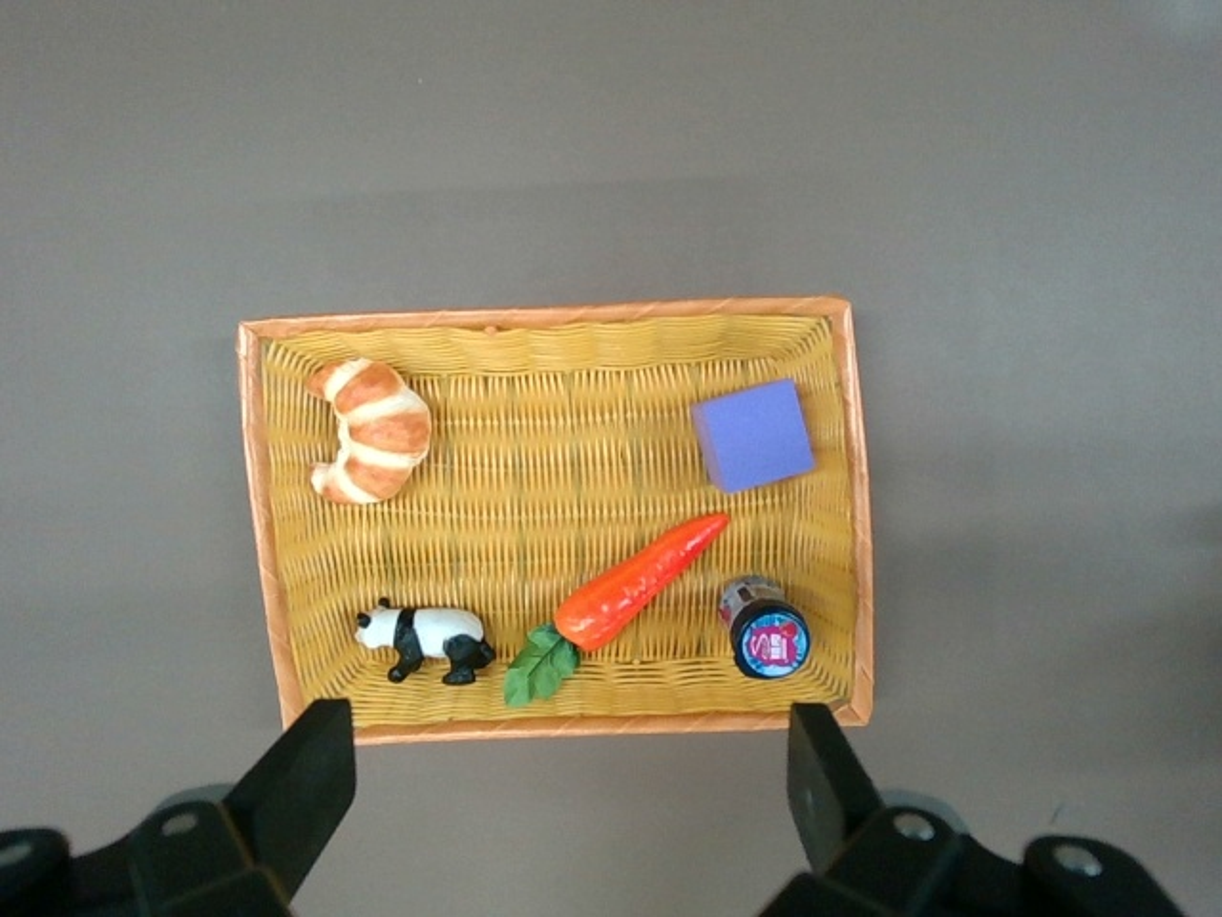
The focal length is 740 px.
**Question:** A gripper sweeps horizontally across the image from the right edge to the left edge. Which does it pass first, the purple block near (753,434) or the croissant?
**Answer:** The purple block

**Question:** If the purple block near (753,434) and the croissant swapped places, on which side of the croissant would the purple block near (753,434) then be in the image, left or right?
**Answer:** Left

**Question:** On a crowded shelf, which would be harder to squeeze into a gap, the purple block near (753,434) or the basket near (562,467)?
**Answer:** The basket

